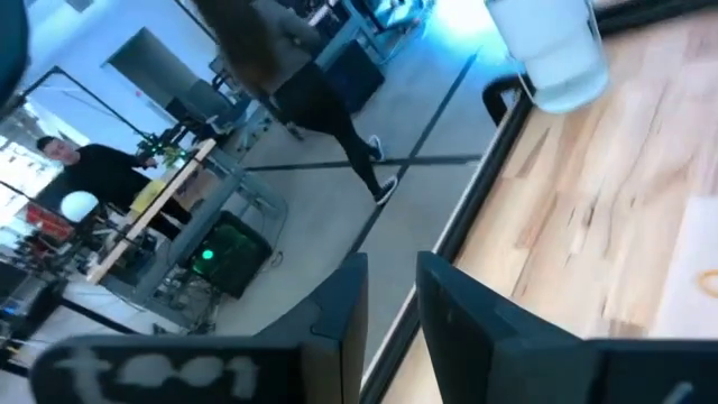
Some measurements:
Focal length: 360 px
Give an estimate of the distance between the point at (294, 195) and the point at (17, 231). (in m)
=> approx. 1.857 m
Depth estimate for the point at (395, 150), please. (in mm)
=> approx. 2514 mm
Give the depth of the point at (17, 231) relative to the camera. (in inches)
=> approx. 92.0 in
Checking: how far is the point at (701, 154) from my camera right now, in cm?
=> approx. 38.1 cm
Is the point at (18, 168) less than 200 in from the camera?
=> yes
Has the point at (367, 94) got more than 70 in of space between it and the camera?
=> yes
